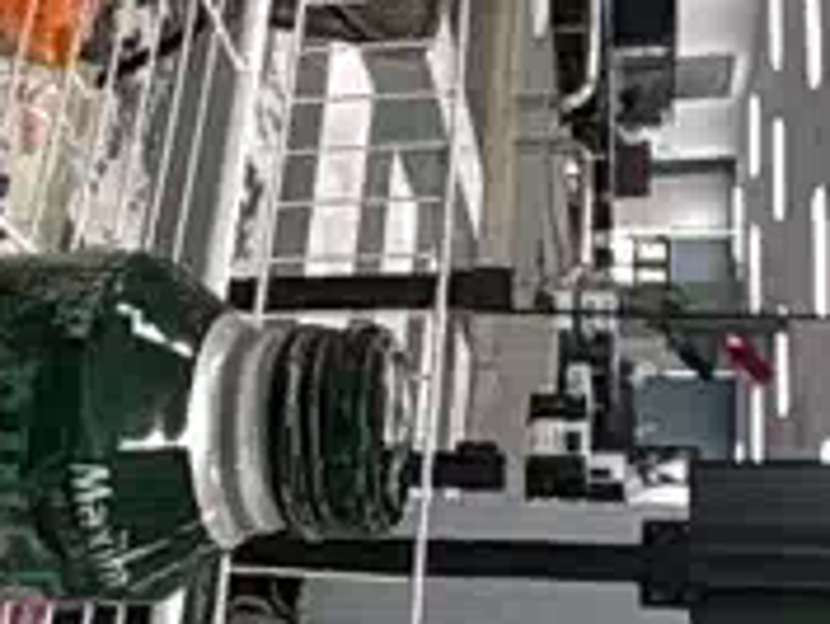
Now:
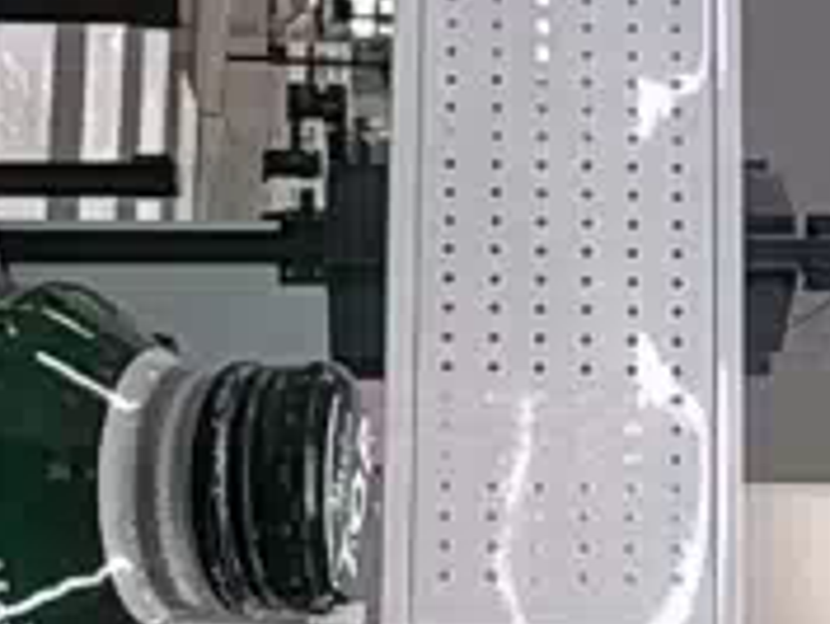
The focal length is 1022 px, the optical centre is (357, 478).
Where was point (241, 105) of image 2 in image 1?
[513, 353]
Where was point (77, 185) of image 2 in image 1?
hidden
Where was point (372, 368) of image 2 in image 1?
out of view
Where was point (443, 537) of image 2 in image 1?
out of view
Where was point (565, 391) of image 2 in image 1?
out of view
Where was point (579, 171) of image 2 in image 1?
out of view
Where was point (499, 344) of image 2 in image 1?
out of view
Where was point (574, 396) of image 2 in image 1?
out of view
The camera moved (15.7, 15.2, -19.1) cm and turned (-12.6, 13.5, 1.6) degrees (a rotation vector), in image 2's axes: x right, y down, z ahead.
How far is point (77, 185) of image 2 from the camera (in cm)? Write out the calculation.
In image 1: hidden, so can't triangulate
Estimated depth ≈ 174.9 cm
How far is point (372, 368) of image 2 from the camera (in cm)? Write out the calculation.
In image 1: out of view, so can't triangulate
Estimated depth ≈ 159.8 cm
